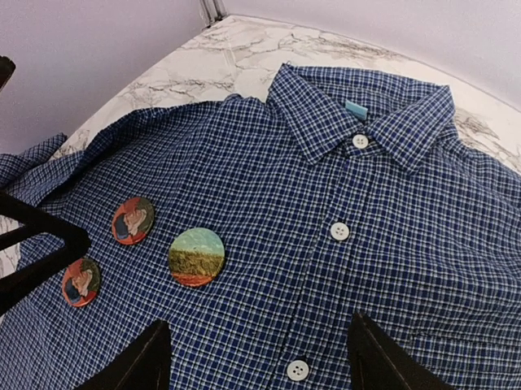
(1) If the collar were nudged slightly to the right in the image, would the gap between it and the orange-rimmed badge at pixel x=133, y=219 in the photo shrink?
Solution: No
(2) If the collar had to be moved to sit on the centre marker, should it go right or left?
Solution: Left
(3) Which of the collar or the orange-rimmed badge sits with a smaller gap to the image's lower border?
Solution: The orange-rimmed badge
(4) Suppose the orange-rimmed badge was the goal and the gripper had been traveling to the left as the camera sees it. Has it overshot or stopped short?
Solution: Stopped short
